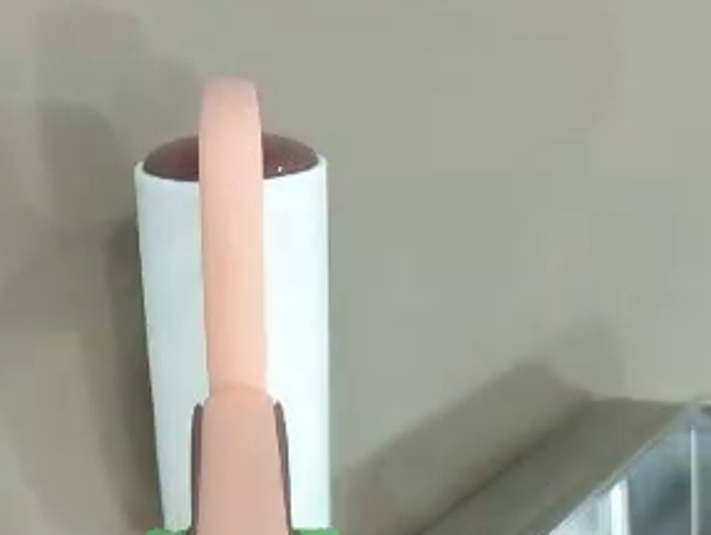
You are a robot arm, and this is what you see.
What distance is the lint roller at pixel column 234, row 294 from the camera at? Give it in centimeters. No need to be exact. 16 cm
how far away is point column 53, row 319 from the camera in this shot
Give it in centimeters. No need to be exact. 22 cm
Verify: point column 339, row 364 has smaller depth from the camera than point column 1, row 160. nope
